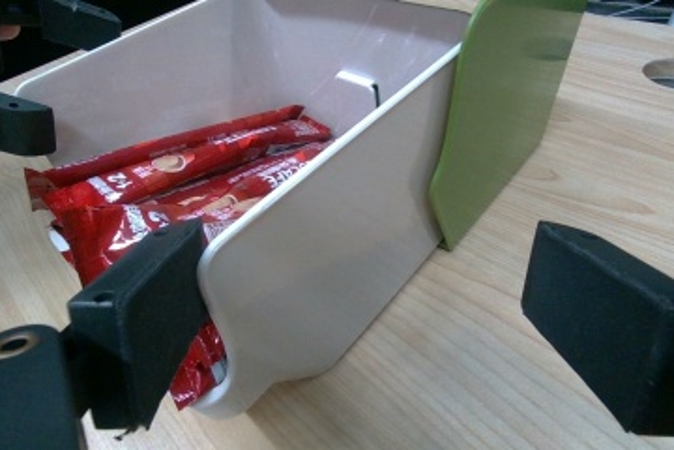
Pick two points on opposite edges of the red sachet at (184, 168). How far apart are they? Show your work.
Physical span ≈ 14.1 cm
Opposite edges: (50, 208), (325, 127)
Span in the image = √((325 − 50)² + (208 − 127)²) = 287 px
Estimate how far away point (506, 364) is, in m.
0.175
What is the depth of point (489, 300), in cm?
19.7
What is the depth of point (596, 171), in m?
0.249
